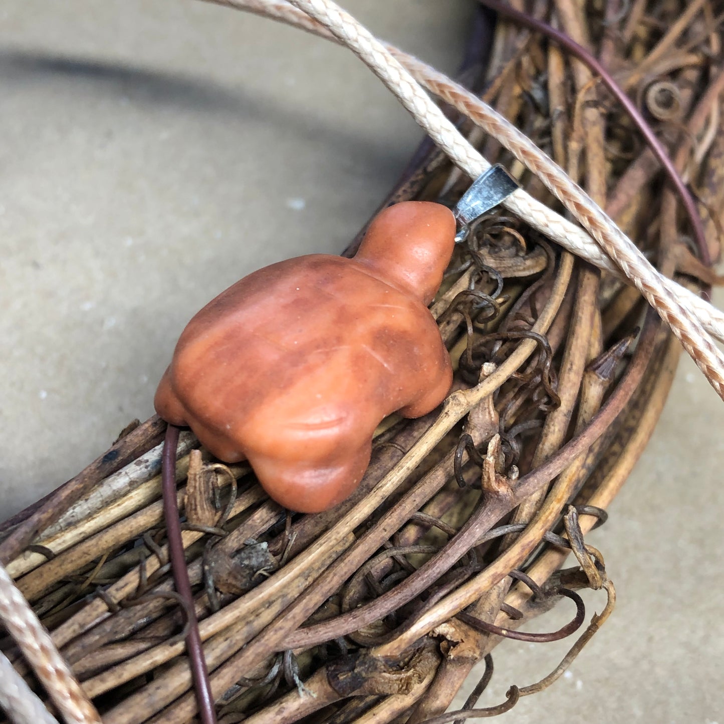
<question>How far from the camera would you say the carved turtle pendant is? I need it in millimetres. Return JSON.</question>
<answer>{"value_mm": 77}</answer>
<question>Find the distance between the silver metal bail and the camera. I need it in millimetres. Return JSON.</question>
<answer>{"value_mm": 90}</answer>
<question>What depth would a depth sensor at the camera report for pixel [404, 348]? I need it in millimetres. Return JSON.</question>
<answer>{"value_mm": 80}</answer>
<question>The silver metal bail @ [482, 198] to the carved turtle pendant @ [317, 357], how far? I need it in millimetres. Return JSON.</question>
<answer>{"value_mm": 24}</answer>
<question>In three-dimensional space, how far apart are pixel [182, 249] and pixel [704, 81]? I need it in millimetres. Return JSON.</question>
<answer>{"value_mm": 59}</answer>
